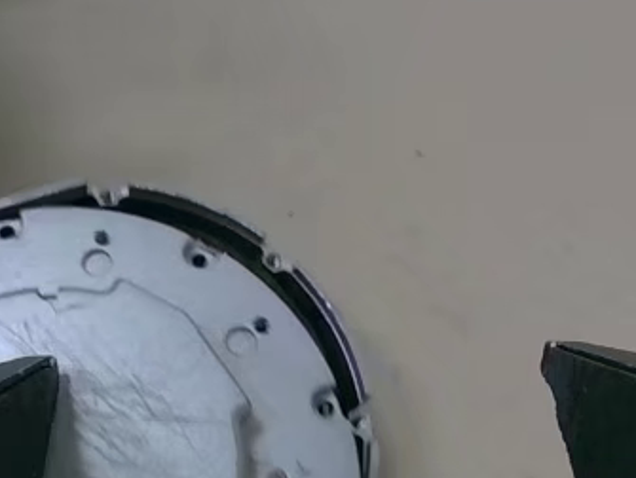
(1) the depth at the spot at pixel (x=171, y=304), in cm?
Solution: 10.4 cm
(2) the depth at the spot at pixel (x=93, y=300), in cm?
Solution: 10.2 cm
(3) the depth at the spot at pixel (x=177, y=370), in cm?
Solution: 9.9 cm
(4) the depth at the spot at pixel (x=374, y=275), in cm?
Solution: 15.9 cm
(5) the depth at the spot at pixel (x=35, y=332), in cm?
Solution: 9.9 cm
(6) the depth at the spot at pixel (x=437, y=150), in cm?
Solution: 18.1 cm
